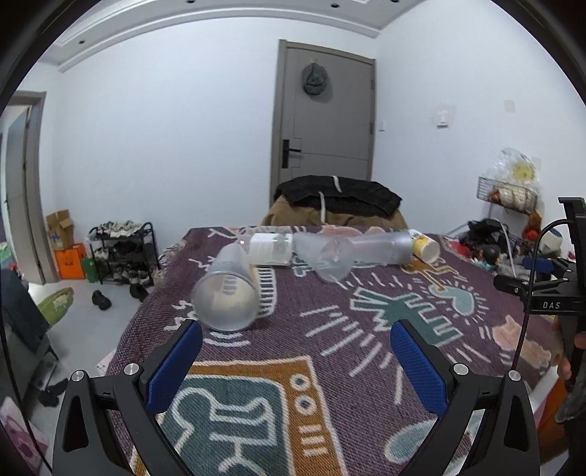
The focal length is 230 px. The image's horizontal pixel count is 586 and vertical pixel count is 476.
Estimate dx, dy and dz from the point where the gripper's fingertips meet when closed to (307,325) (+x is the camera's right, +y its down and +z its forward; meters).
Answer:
(0.017, 0.063, 0.168)

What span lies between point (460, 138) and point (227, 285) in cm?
129.9

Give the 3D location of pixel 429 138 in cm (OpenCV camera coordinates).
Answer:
(83.2, -71.4, 108.2)

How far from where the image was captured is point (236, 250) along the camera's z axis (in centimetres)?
39.1

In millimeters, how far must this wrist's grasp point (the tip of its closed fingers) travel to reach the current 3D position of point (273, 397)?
124

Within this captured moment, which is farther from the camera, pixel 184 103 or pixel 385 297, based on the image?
pixel 184 103

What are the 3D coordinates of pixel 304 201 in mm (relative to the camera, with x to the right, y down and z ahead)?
(34, -192, 816)

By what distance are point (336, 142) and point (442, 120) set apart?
0.932m

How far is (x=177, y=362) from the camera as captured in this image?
0.253ft

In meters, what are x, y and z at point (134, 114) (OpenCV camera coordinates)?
(-1.316, -1.147, 1.219)

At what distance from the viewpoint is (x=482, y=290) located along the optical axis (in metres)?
0.381

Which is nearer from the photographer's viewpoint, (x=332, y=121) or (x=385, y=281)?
(x=385, y=281)

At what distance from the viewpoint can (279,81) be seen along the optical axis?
1.394m

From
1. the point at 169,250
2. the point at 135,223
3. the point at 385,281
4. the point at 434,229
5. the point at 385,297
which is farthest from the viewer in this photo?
the point at 135,223

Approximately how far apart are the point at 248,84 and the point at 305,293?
1.742 meters

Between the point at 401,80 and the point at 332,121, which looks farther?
the point at 332,121

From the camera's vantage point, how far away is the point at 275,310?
0.329 m

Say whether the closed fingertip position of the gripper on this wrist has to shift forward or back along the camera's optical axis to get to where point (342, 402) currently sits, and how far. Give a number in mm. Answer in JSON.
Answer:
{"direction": "forward", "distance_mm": 56}

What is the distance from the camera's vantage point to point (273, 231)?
574 mm

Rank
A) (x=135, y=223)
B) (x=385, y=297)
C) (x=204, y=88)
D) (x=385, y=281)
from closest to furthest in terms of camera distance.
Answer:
(x=385, y=297) → (x=385, y=281) → (x=204, y=88) → (x=135, y=223)

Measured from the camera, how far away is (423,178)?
1.208 m

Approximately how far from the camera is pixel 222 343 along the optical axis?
25.5cm

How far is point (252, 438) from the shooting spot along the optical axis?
5.69 inches

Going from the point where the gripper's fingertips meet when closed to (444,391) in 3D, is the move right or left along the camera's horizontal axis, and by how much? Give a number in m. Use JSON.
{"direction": "right", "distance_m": 0.052}

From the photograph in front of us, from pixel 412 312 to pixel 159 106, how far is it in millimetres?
2024

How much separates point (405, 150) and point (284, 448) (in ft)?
5.554

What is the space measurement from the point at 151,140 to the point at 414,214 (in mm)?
2042
